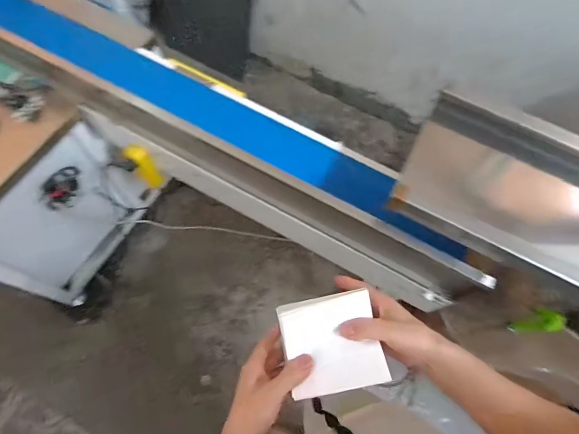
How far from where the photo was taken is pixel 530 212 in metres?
1.761

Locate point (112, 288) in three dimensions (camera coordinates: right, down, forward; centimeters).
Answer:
(-74.2, 29.9, 149.6)

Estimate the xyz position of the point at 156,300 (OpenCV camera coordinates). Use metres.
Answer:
(-0.589, 0.369, 1.580)

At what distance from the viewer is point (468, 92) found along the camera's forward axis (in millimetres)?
1612

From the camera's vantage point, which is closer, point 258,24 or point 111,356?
point 111,356

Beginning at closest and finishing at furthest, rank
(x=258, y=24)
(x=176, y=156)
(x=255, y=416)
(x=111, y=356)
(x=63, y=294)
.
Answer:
1. (x=255, y=416)
2. (x=176, y=156)
3. (x=63, y=294)
4. (x=111, y=356)
5. (x=258, y=24)

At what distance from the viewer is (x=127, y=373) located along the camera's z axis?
1.552 meters

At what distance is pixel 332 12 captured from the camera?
1.626 metres

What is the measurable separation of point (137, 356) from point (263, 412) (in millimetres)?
1390

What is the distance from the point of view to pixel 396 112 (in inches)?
70.43

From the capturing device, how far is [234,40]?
183.0 centimetres

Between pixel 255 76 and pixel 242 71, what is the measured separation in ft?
0.241

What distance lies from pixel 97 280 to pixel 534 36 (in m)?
2.085

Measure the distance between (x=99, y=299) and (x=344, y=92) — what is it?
4.961 feet

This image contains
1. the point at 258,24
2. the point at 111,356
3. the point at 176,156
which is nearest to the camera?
the point at 176,156

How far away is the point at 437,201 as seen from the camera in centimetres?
220.6

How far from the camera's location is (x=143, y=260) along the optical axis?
153.8 cm

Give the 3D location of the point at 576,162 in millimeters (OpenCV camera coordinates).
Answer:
(597, -114, 742)

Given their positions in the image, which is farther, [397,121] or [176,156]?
[397,121]

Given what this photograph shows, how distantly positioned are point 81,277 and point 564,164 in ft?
5.079

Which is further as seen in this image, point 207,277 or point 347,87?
point 347,87

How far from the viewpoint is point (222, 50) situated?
74.11 inches

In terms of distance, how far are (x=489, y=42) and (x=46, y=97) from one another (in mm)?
1565
